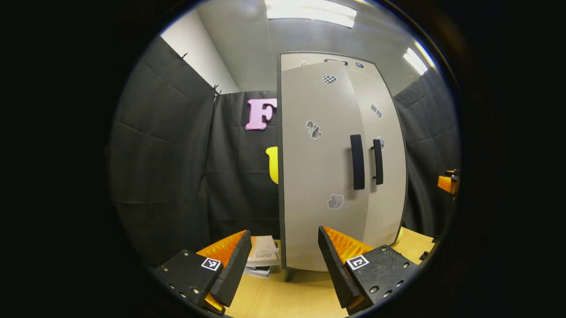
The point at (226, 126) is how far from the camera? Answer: 47.8 inches.
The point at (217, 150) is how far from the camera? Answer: 46.6 inches.
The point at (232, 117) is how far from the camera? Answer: 48.4 inches.
